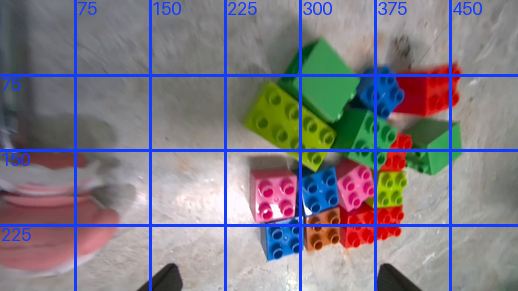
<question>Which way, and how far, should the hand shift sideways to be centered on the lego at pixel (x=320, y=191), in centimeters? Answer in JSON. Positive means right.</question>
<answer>{"right_cm": 3.3}</answer>
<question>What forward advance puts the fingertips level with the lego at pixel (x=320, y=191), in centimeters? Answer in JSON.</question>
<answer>{"value_cm": 7.3}</answer>
